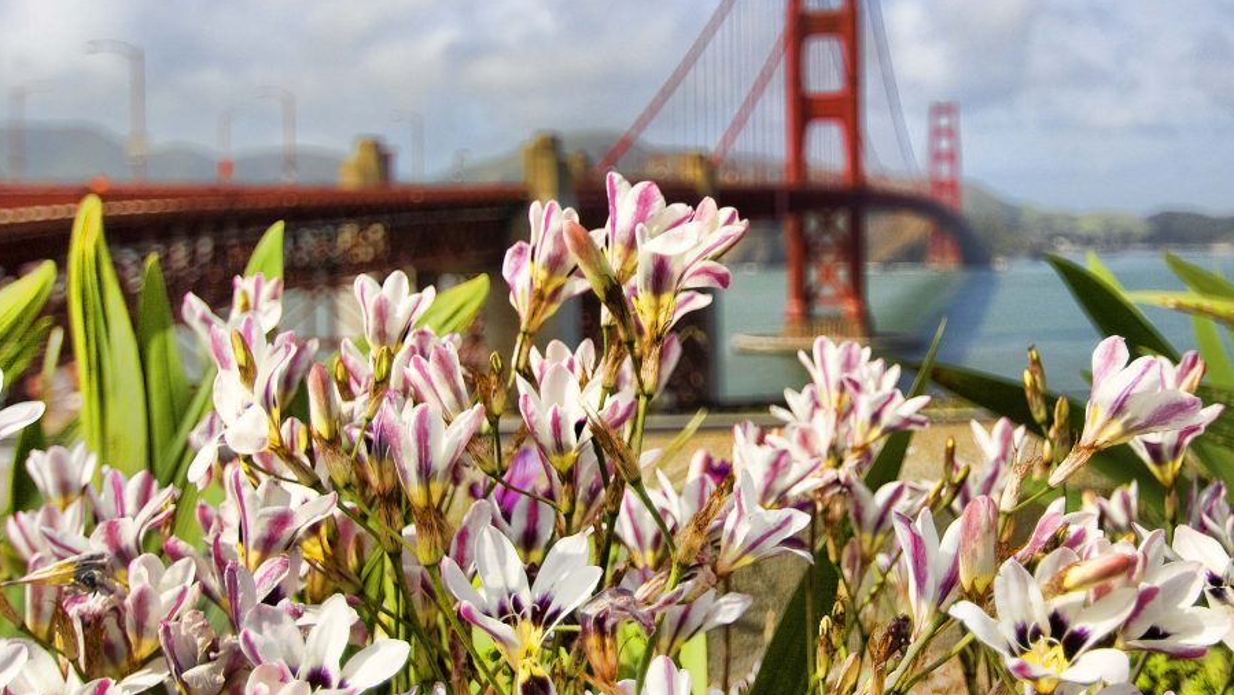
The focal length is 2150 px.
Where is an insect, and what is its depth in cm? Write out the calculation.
Pixel: (76, 574)
Opposite edges: (3, 581), (114, 577)
Size in the image = sqrt((114 - 3)**2 + (581 - 577)**2) = 111 px
Actual size ~ 2.8 cm
Distance = focal length * actual size / size in the image = 2150 * 2.8 / 111 = 54.2 cm
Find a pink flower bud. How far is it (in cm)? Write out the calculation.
Pixel: (979, 545)
Opposite edges: (975, 595), (983, 496)
Size in the image = sqrt((983 - 975)**2 + (595 - 496)**2) = 99 px
Actual size ~ 2.3 cm
Distance = focal length * actual size / size in the image = 2150 * 2.3 / 99 = 49.9 cm
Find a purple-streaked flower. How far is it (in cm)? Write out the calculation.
Pixel: (1050, 628)
Opposite edges: (953, 605), (1126, 655)
Size in the image = sqrt((1126 - 953)**2 + (655 - 605)**2) = 180 px
Actual size ~ 4.1 cm
Distance = focal length * actual size / size in the image = 2150 * 4.1 / 180 = 49.0 cm
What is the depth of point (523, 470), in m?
0.564
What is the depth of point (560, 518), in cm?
54.5
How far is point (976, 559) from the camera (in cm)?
50.1
